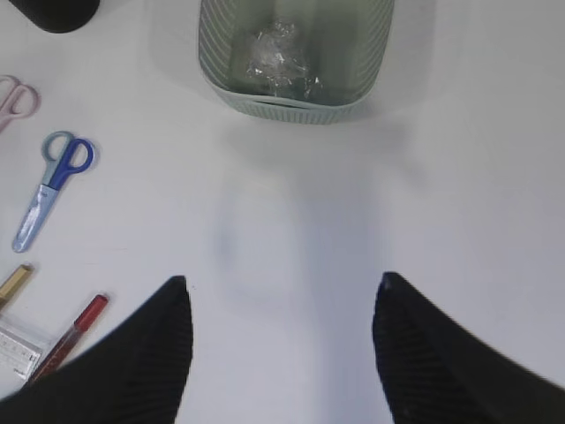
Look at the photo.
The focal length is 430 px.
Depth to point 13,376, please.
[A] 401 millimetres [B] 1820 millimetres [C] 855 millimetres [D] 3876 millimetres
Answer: [A] 401 millimetres
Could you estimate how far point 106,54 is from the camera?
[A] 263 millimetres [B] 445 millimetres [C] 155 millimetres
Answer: [B] 445 millimetres
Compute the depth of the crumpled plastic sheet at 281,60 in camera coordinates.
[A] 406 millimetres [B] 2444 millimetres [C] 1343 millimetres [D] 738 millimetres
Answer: [A] 406 millimetres
